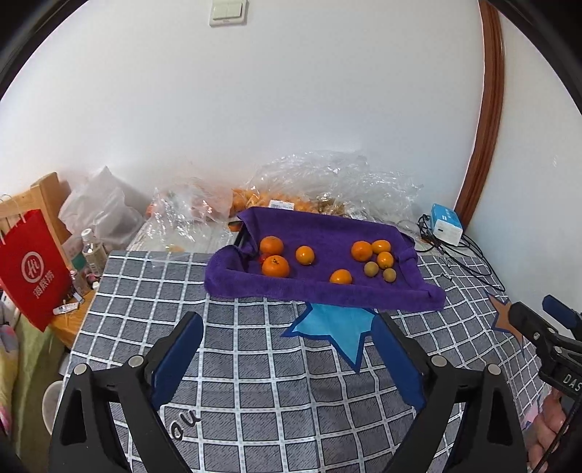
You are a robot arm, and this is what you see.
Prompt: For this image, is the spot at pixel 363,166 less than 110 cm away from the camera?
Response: Yes.

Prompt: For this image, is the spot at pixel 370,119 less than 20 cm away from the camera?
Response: No.

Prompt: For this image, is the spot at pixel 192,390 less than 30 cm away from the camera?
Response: Yes.

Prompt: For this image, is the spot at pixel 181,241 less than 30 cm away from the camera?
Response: No.

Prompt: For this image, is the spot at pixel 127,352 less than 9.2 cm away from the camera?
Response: No.

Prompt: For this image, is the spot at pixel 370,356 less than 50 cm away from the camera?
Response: Yes.

